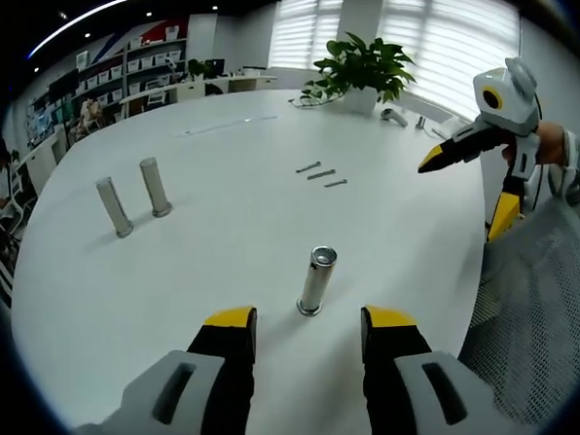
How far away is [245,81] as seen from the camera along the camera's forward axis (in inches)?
109.78

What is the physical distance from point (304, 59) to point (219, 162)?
3.446 meters

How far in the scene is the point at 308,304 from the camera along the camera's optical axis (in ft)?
0.428

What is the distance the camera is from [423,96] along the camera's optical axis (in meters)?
1.601

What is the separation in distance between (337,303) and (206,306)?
10.0 centimetres

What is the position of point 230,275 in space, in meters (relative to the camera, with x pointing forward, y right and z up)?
(0.158, -0.049, -0.047)

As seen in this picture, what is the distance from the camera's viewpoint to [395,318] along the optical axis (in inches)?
3.36

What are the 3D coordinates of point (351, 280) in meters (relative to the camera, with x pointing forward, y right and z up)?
(0.162, 0.052, -0.054)

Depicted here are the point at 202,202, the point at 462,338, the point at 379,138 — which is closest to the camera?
the point at 462,338

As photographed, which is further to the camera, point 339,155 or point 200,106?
point 200,106

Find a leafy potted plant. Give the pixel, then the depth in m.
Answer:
(362, 70), 0.588 m

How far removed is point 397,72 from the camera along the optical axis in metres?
0.538

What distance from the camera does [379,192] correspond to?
0.273 meters

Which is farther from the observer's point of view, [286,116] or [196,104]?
[196,104]

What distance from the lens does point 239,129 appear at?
1.402 feet

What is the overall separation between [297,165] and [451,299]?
0.270m

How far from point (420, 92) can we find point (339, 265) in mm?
2433

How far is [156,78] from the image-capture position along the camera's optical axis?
2.994 metres
